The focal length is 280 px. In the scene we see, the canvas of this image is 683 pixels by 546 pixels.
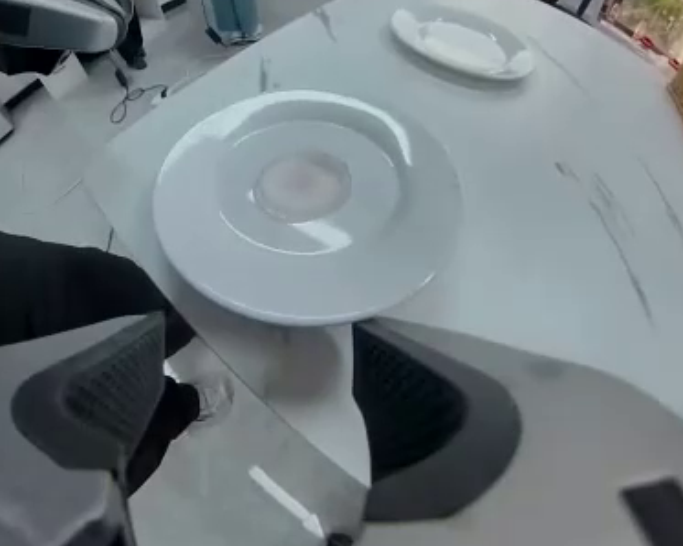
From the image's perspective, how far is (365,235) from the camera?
144 mm

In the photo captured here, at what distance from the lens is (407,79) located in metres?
0.20

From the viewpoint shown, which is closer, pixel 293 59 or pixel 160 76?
pixel 293 59

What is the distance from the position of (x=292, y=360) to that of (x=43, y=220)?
62.04 inches

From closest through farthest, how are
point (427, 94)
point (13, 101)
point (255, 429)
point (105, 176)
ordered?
1. point (105, 176)
2. point (427, 94)
3. point (255, 429)
4. point (13, 101)

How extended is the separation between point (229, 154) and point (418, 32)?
0.25 m

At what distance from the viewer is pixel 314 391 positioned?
130mm

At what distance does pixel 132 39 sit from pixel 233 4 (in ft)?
2.52

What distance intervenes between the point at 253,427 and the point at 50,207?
136.8 cm

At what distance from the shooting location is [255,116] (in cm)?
15.7

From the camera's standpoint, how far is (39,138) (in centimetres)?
94.2

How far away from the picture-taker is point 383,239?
14.1cm

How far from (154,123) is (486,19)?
1.392 ft

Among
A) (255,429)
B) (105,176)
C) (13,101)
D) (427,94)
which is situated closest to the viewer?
(105,176)

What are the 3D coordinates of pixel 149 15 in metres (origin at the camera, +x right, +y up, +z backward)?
(-1.546, 2.162, -1.284)

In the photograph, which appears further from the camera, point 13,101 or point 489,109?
point 13,101

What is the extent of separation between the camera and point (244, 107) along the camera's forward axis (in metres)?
0.15

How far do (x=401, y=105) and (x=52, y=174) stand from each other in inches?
69.71

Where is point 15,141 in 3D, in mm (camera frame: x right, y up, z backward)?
(-2214, 746, -900)

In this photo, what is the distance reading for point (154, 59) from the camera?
4.132ft

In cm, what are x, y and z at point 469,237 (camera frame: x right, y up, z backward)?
(7.3, 1.7, -15.9)

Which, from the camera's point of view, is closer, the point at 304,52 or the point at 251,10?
the point at 304,52

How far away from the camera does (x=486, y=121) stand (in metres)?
0.19
